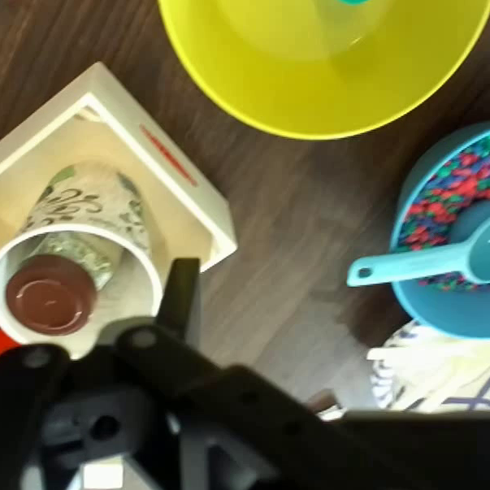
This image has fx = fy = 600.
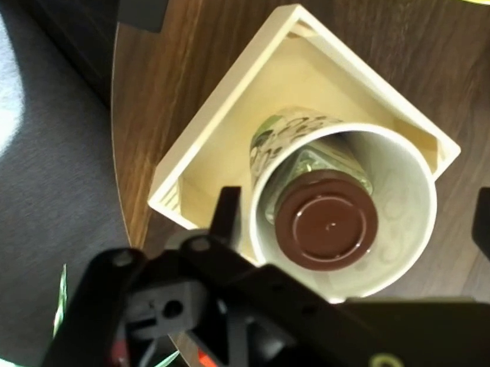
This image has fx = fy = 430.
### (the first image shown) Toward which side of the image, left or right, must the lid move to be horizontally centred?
right

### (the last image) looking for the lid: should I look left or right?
right

